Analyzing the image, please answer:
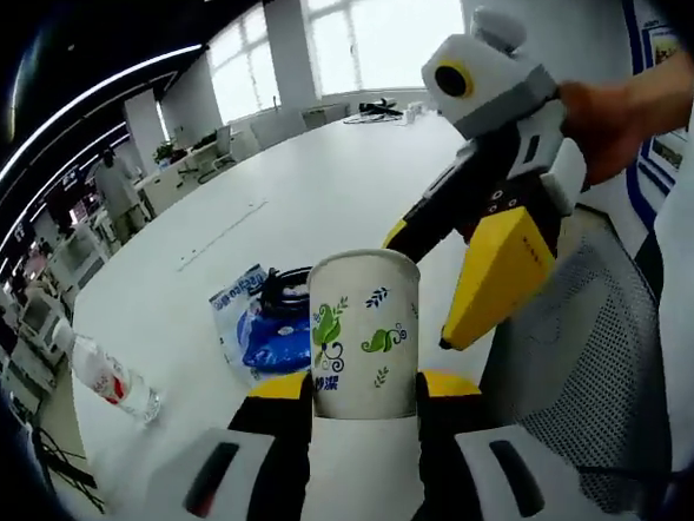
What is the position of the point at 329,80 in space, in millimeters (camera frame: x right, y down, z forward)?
(-247, -2115, 2394)

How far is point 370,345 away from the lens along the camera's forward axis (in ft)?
0.33

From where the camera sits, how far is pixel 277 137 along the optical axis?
165.6 cm

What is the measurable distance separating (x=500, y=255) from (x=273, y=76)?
388.2cm

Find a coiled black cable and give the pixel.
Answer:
[289,294]

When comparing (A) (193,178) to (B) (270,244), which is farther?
(A) (193,178)

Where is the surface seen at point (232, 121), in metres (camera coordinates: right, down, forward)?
(-2.067, -2.449, 3.621)

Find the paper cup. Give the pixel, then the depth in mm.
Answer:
(363, 335), 104 mm

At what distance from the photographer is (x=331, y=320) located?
0.372ft

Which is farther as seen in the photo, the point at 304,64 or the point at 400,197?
the point at 304,64

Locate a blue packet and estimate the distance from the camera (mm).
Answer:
(256, 332), 270 mm

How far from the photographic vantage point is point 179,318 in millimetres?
353

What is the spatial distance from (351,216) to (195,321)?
346mm

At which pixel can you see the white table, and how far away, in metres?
(310, 197), 0.591 metres

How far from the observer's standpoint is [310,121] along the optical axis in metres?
2.19

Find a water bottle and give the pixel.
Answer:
[112,383]

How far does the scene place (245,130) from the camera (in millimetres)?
3282

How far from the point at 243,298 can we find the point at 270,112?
3.67m

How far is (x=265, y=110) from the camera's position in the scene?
3170 millimetres

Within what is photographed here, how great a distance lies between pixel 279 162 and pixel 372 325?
3.165ft

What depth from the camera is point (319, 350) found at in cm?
11.2

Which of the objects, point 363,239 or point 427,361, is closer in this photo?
point 427,361
